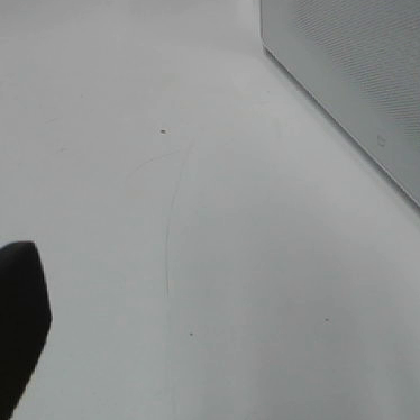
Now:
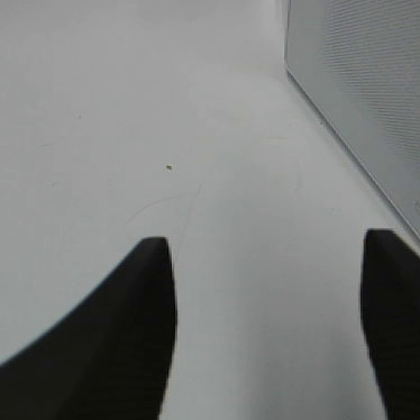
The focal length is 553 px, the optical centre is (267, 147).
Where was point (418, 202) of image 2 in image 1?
[379, 136]
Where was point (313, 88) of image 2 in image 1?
[286, 56]
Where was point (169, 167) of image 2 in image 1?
[163, 131]
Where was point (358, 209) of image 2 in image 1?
[333, 156]
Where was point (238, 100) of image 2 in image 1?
[222, 75]
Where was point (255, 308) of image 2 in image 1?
[243, 237]
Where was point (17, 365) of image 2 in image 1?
on the gripper
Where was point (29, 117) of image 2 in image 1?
[36, 99]
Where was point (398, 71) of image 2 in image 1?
[350, 17]
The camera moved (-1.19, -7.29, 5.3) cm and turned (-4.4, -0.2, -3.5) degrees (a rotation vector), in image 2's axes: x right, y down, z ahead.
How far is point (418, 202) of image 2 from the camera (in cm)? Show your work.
In image 1: (379, 136)
Lens distortion: small
With the camera's turn undone = (379, 136) rotated by (4.4, 0.2, 3.5) degrees = (383, 100)
Disparity in y = 100 − 202 = -102 px
Pixels from centre = 100 − 147 = -47 px
Depth = (focal length × move down − pixels from centre × move ahead) / disparity = (553 × (-7.29) − (-47) × 5.3) / (-102) = (-4031.37 − (-249.1)) / (-102) = -3782.27 / (-102) = 37.1 cm
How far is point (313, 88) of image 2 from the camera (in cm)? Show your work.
In image 1: (286, 56)
Lens distortion: small
With the camera's turn undone = (286, 56) rotated by (4.4, 0.2, 3.5) degrees = (295, 13)
Disparity in y = 13 − 88 = -75 px
Pixels from centre = 13 − 147 = -134 px
Depth = (focal length × move down − pixels from centre × move ahead) / disparity = (553 × (-7.29) − (-134) × 5.3) / (-75) = (-4031.37 − (-710.2)) / (-75) = -3321.17 / (-75) = 44.3 cm
